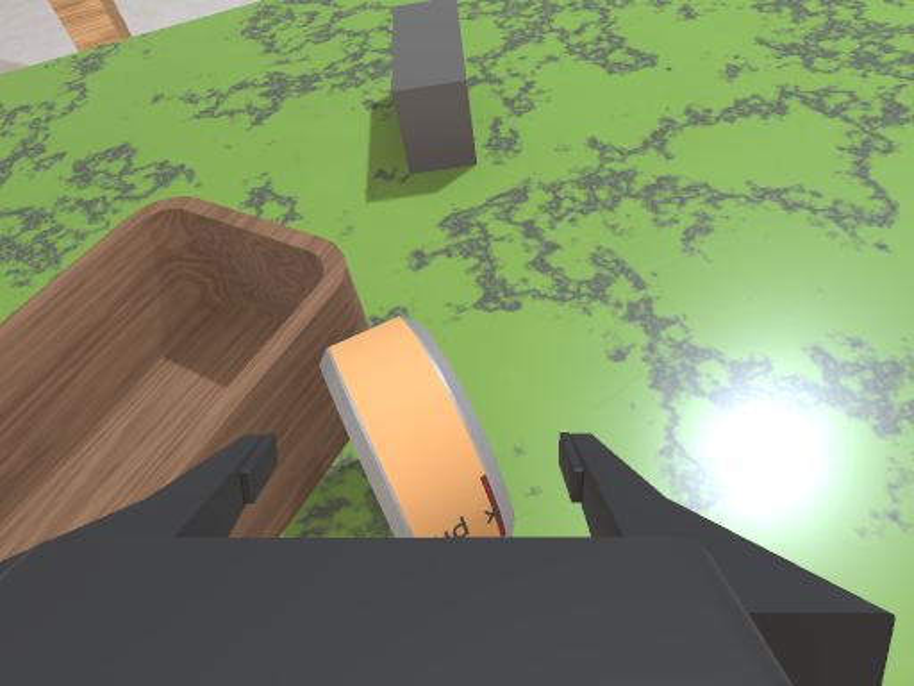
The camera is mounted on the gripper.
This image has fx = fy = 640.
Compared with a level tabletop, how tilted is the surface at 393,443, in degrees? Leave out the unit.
27
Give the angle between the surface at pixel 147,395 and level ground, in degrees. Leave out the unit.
0
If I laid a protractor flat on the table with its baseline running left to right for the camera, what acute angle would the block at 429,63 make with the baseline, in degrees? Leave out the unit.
87
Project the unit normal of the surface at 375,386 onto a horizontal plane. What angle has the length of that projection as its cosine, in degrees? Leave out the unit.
87
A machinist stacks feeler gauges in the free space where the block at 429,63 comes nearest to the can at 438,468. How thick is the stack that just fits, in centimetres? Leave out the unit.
17
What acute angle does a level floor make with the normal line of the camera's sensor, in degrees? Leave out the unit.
51
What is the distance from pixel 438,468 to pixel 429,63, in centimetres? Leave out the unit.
26
